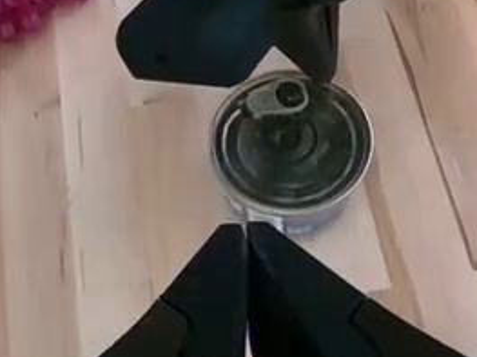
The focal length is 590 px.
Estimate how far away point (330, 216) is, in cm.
34.0
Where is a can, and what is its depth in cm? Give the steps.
Position in the image: (292, 138)
Edge pixels: (213, 126), (362, 177)
Size in the image = sqrt((362 - 213)^2 + (177 - 126)^2) = 157 px
Actual size: about 8.0 cm
Distance = focal length * actual size / size in the image = 590 * 8.0 / 157 = 30.1 cm
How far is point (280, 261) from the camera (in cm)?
8.8
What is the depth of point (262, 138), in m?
0.306
